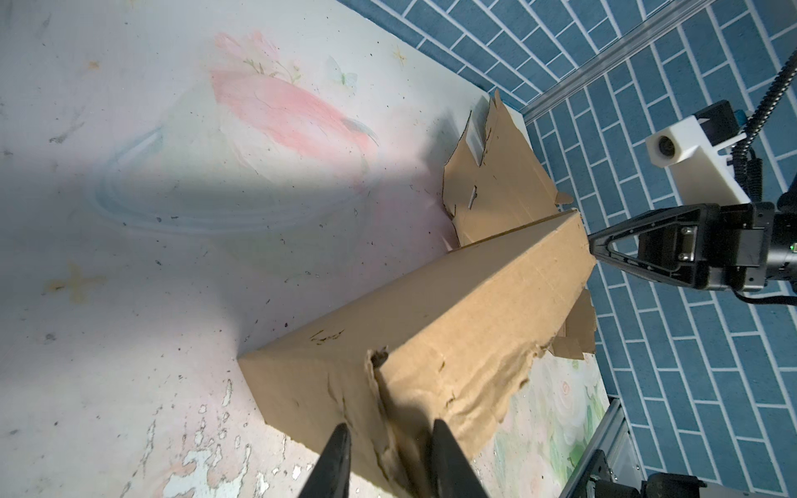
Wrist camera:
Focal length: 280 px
Relative to where the gripper currently aims, the cardboard box @ (427, 351) lies 2 centimeters right and 2 centimeters up.
The z-distance from the camera to the cardboard box @ (427, 351) is 10 centimeters.
